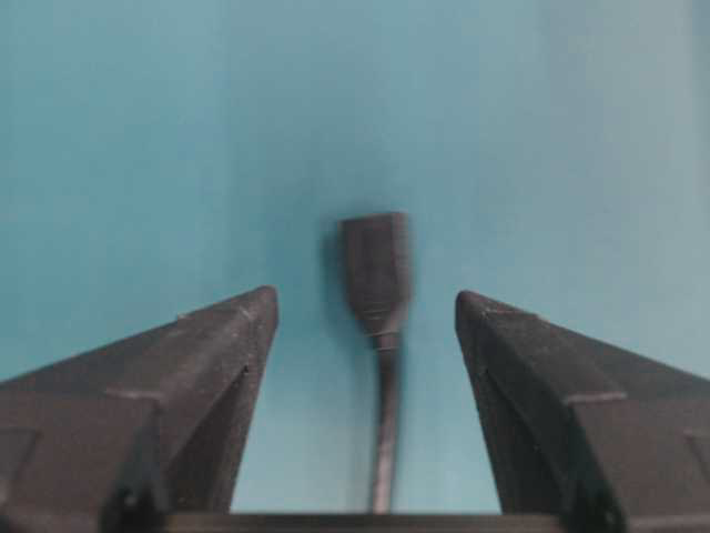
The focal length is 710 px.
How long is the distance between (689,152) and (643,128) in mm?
13

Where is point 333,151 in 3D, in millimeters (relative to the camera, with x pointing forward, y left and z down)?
(195, 3, -31)

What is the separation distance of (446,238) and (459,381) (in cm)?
3.9

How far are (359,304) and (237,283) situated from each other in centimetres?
3.6

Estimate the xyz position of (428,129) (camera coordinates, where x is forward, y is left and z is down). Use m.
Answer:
(0.192, -0.024, -0.036)

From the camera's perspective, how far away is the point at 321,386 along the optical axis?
19.6 cm

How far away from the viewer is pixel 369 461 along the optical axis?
19.5 centimetres

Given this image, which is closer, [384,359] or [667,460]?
[667,460]

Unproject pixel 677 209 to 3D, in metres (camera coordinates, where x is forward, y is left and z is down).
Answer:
(0.187, -0.089, -0.014)

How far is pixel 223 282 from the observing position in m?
0.198

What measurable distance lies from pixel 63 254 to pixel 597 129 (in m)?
0.152

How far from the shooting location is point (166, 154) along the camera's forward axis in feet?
0.652

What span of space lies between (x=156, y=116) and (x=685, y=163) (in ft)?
0.474

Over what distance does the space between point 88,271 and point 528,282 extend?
12.3 cm

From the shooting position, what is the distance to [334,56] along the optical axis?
19.5 cm

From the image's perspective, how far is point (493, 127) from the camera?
191mm

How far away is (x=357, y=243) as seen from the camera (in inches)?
7.42

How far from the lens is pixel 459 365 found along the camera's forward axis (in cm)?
19.2

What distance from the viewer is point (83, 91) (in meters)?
0.201

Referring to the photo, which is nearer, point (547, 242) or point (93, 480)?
point (93, 480)
